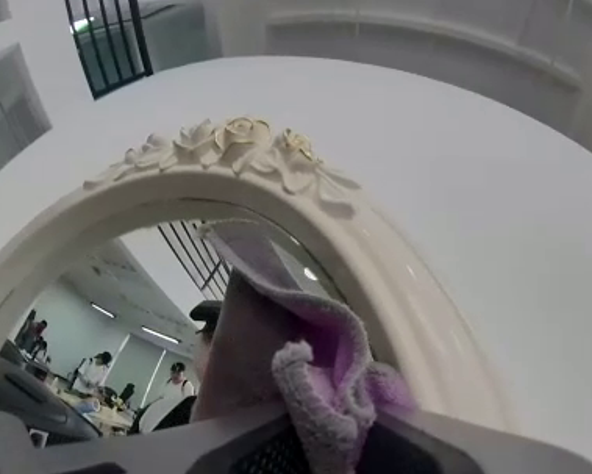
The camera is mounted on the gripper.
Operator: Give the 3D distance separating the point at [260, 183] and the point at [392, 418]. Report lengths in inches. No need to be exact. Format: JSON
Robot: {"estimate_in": 7}
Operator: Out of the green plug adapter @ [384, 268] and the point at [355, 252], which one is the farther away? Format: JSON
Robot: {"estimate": null}
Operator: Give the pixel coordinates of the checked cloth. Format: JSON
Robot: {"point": null}
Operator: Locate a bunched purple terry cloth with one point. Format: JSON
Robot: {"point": [303, 402]}
